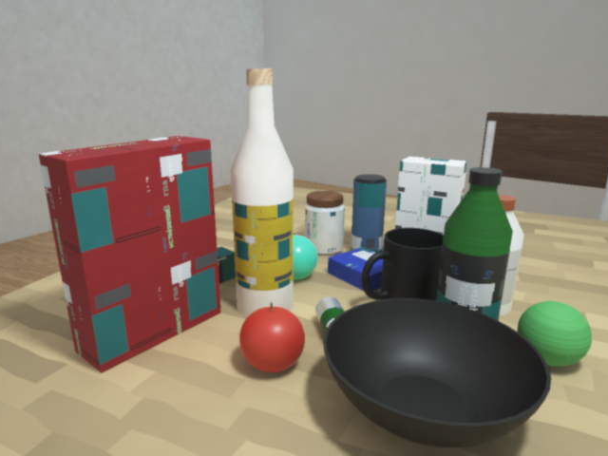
What distance separates the bottle located at (476, 247) from the mug located at (407, 265) (mm)?
=> 110
Going by depth from the camera, is the ball located at (557, 332) the nearer one relative to the mug located at (407, 265)? Reply YES or NO.
=> YES.
what depth is the bottle located at (476, 247) at
[mm]
=> 460
Say the depth of pixel (292, 213). [mm]
=> 557
